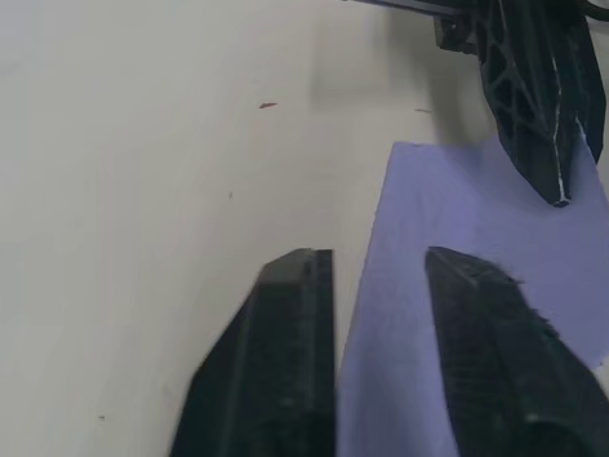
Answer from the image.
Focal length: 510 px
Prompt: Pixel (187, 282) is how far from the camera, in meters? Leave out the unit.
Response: 0.167

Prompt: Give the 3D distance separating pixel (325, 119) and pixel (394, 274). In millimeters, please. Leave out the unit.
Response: 78

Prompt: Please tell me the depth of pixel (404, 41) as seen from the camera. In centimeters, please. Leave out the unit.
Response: 22.8

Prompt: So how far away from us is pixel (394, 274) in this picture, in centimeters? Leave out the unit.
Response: 15.7

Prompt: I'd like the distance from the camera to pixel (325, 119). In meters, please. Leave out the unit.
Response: 0.206

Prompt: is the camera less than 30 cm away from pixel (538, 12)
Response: Yes

